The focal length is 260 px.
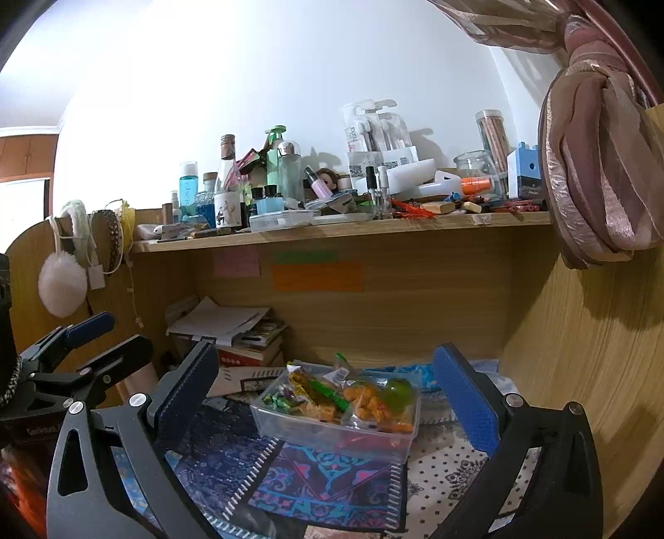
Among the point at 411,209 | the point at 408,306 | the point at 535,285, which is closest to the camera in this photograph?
the point at 411,209

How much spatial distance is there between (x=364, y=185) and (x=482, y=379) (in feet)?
1.196

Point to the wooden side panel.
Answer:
(581, 352)

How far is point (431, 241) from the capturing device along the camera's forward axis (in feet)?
1.484

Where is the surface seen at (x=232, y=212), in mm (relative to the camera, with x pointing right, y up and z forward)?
(-144, 97, 369)

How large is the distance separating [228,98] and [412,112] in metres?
0.465

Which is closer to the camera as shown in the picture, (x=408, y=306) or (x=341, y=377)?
(x=341, y=377)

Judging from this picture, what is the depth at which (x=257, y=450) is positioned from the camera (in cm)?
33.0

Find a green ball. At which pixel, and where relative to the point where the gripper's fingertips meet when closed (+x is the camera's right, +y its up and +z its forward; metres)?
[398,392], offset (0.107, -0.138, 0.216)

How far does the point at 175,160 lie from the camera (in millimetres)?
613

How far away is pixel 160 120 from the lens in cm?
60.6

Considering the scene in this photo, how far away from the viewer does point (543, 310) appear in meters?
0.272

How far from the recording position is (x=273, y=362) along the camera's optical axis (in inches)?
21.91

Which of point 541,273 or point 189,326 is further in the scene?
point 189,326

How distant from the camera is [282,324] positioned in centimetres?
59.0

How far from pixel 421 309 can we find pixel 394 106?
15.76 inches

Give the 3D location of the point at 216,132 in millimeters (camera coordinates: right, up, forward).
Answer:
(-286, 375, 554)

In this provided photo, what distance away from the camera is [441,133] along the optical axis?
414 millimetres

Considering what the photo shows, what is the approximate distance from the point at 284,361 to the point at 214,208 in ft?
1.347
